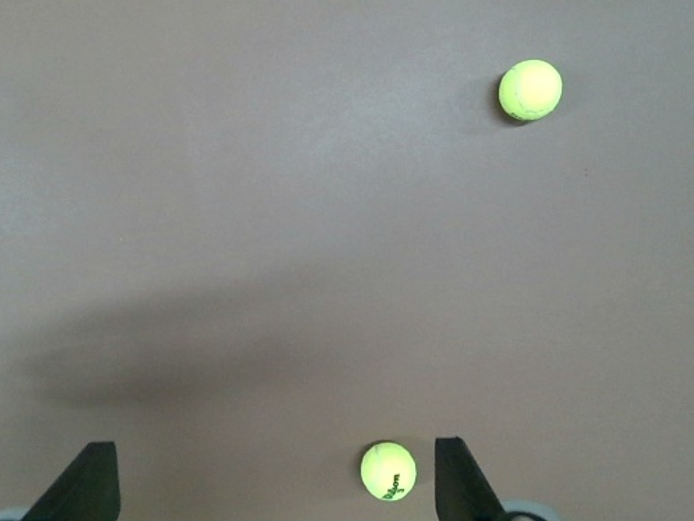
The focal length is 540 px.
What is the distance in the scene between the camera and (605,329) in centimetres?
69.4

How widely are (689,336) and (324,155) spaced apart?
20.04 inches

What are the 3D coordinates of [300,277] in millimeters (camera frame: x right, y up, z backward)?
(-59, -21, -667)

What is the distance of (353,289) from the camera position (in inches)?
26.47

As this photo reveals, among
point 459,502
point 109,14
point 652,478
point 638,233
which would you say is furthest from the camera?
point 652,478

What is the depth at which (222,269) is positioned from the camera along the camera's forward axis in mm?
662

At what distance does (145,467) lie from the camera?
69.7 cm

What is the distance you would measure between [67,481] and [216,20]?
0.573 m

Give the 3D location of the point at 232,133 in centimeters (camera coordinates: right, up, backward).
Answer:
(-13.8, 15.3, -63.6)

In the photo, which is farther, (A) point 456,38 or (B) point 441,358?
(B) point 441,358

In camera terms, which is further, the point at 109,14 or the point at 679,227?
the point at 679,227

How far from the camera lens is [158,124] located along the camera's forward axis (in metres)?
0.631

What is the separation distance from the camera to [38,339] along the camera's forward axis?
0.665 m

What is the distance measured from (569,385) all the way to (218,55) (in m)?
0.596

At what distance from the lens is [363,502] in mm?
717

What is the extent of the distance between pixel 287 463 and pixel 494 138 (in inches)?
19.08

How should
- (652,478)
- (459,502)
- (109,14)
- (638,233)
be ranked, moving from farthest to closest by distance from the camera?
1. (652,478)
2. (638,233)
3. (109,14)
4. (459,502)

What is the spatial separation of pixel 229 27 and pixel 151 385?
0.453m

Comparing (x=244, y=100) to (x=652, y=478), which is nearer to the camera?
(x=244, y=100)

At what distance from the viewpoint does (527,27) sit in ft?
2.076

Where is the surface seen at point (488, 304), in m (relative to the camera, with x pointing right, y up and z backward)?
(0.174, -0.054, -0.682)

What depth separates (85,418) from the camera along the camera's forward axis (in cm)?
68.3

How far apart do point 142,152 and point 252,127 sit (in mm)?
137
